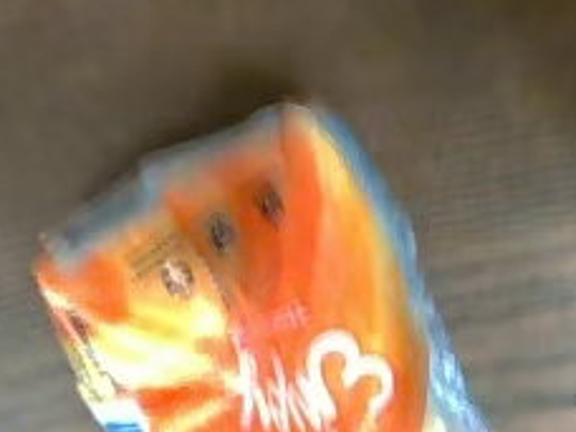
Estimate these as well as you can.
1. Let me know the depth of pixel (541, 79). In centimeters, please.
Approximately 13.3 cm
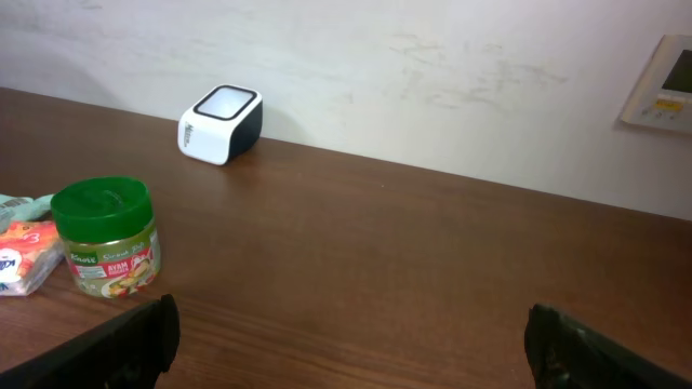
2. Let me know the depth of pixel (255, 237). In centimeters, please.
Approximately 39.3 cm
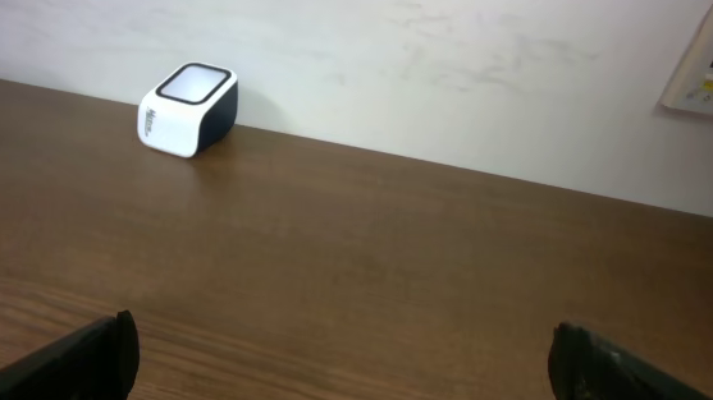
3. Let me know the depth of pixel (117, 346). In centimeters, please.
Approximately 8.9 cm
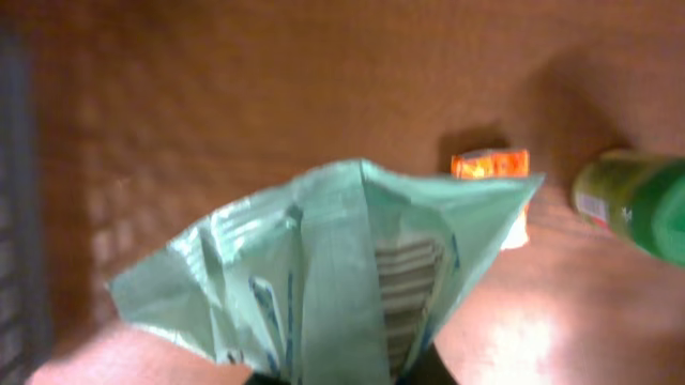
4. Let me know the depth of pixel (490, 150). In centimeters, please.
Approximately 27.5 cm
